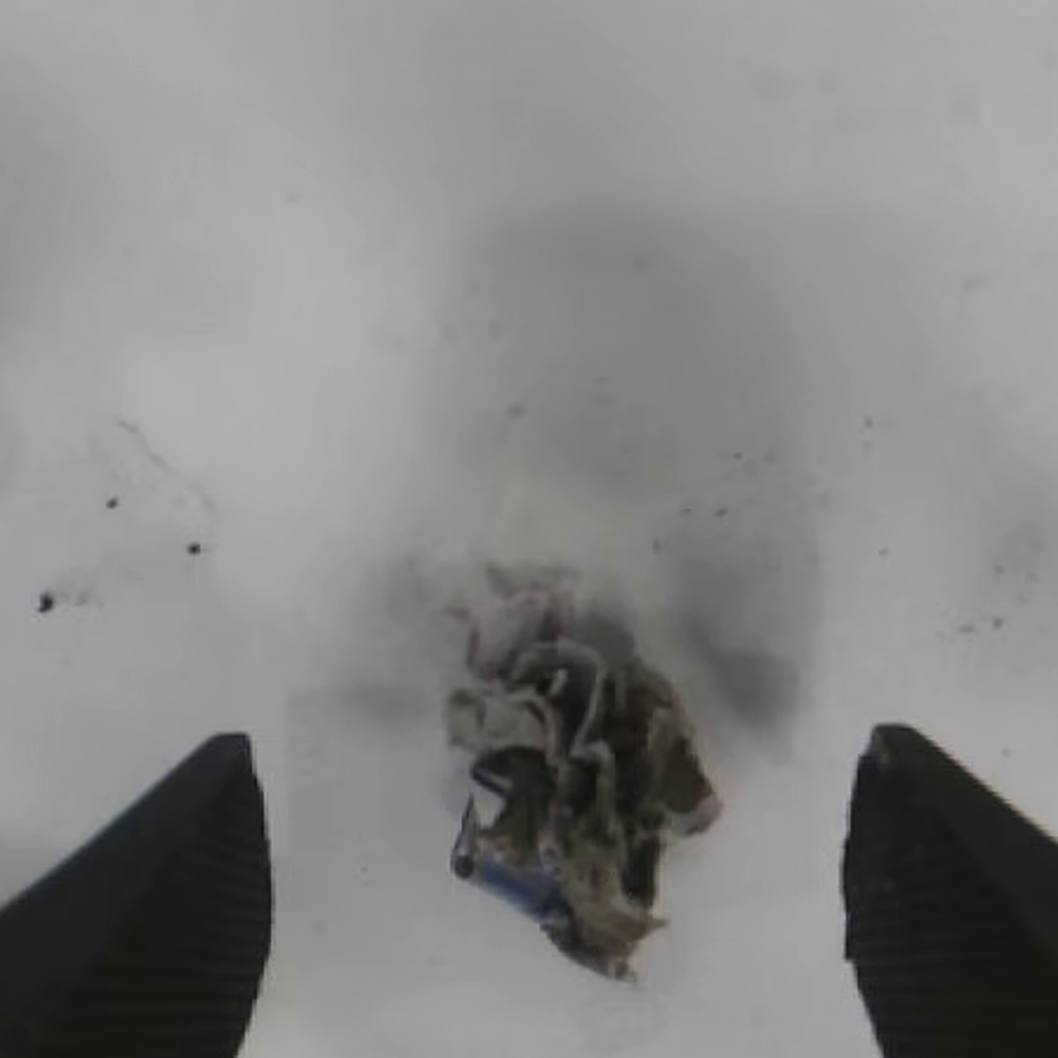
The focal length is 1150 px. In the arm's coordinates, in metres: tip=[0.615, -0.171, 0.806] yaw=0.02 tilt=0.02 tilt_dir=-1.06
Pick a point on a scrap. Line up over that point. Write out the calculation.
Scrap: pixel (569, 792)
Spot straight below the gripper: (552, 762)
Error right in the image ≈ 0.002 m
Error up in the image ≈ -0.002 m
Image right, in the arm's axes = (cos(yaw), sin(yaw)) = (cos(0.02), sin(0.02)) = (1.000, 0.020)
Image up, in the arm's axes = (-sin(yaw), cos(yaw)) = (-0.020, 1.000)
Move = error right × image right + error up × image up = 0.002 × (1.000, 0.020) + (-0.002) × (-0.020, 1.000) = (0.002, -0.002) m
New position = tip + move = (0.615, -0.171) + (0.002, -0.002) = (0.617, -0.173) m
Distance to move = √(0.002² + (-0.002)²) = 0.003 m
Lined up before moving (within 0.02 m)? 0.003 < 0.02, so yes
